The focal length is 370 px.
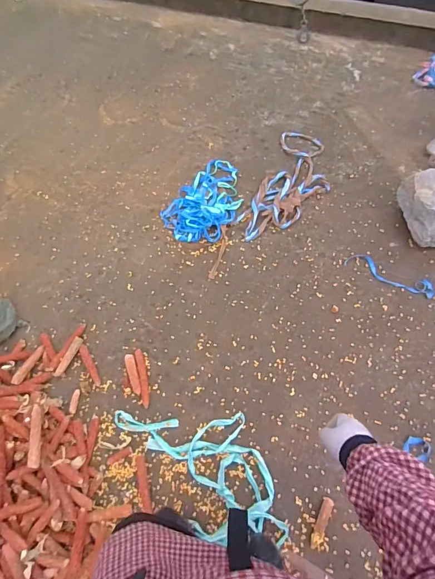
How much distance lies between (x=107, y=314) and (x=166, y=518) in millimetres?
802

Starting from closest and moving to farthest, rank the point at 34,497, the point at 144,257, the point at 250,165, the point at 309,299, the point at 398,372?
the point at 34,497
the point at 398,372
the point at 309,299
the point at 144,257
the point at 250,165

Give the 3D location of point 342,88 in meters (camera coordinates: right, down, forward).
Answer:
(0.729, -1.172, 2.173)

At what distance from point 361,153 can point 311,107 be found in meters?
0.427

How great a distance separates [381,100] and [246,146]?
0.817 m

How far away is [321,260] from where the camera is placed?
63.76 inches

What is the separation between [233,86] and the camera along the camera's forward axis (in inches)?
89.22

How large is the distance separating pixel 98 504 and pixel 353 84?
8.017 ft

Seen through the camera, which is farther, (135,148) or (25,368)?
(135,148)

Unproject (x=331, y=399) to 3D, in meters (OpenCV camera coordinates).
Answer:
(0.408, 0.396, 1.340)

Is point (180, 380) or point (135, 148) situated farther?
point (135, 148)

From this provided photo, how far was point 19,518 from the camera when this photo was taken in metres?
1.159

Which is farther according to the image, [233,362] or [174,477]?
[233,362]

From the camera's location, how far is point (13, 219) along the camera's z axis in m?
1.885

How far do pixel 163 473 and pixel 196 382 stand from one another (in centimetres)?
32.4

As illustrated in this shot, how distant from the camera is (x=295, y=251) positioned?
5.382 feet

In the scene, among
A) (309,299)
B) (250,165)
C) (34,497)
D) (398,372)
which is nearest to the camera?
(34,497)

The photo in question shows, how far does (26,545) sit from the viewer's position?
1.145m

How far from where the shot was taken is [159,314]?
5.104ft

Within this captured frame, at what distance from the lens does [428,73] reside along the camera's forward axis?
212.5cm

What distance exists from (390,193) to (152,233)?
1.132 metres

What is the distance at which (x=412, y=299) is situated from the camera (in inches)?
59.01

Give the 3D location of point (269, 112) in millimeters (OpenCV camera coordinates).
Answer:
(293, -999, 2109)
